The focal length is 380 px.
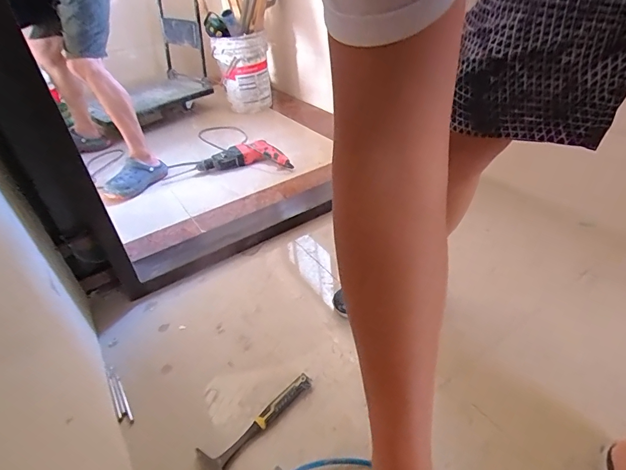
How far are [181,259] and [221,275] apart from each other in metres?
0.140

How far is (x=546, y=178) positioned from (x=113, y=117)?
4.623ft

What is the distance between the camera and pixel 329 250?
1242 mm

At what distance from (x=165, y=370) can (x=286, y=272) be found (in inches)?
16.39

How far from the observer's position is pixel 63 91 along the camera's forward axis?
1.573 m

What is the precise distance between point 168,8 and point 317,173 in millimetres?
1240

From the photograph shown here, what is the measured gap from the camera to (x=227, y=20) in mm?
1740

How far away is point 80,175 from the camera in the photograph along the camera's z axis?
94.4cm

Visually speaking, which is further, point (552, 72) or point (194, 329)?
point (194, 329)

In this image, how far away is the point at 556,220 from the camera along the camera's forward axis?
1070mm

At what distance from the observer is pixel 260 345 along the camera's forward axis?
3.073 ft

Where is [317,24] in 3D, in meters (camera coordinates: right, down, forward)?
(0.020, -0.992, 1.809)

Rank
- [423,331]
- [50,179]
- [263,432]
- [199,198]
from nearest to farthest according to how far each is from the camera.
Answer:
1. [423,331]
2. [263,432]
3. [50,179]
4. [199,198]

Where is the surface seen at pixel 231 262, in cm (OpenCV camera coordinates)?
(-24.8, 8.4, 116.8)

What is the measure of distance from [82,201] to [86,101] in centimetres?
93.0

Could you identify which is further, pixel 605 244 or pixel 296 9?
pixel 296 9

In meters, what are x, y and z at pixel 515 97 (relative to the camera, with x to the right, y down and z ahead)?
(0.272, -0.184, 0.514)

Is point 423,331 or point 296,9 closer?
point 423,331

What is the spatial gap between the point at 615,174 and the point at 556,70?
2.515ft

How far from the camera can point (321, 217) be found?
1.311 metres

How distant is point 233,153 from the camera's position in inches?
61.79

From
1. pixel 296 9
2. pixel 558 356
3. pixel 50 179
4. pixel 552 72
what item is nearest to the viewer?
pixel 552 72

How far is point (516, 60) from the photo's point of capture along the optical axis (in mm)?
492
